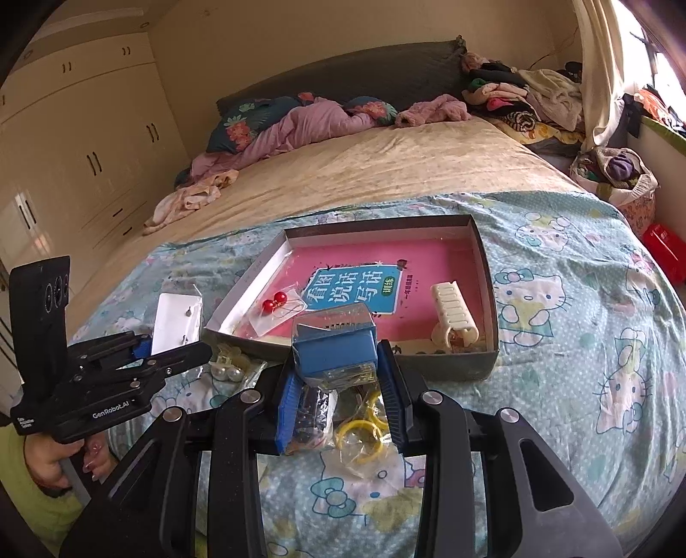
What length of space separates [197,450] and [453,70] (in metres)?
2.226

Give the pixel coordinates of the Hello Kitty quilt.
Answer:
(579, 342)

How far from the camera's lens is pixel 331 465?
17.8 centimetres

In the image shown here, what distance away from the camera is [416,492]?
0.460ft

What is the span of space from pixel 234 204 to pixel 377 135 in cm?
77.6

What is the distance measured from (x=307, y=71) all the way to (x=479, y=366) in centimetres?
229.3

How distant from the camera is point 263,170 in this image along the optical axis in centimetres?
114.6

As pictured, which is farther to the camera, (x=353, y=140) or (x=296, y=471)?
(x=353, y=140)

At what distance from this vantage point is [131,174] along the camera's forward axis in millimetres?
1725

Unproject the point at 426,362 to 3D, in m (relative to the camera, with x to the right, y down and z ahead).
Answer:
(0.067, 0.063, 0.190)

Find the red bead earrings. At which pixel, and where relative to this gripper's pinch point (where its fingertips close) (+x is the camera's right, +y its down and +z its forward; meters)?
(274, 303), offset (-0.081, -0.011, 0.182)

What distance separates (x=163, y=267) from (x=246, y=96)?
208.1cm

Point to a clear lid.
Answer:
[337, 350]

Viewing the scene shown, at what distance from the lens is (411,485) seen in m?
0.147

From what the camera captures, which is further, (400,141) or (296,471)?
(400,141)

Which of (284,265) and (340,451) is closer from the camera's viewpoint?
(340,451)

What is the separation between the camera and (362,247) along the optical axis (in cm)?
39.4

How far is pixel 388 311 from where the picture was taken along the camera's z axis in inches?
11.04

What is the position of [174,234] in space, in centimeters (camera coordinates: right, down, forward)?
(-59.7, -17.1, 79.9)

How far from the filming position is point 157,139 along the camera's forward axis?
1.940m
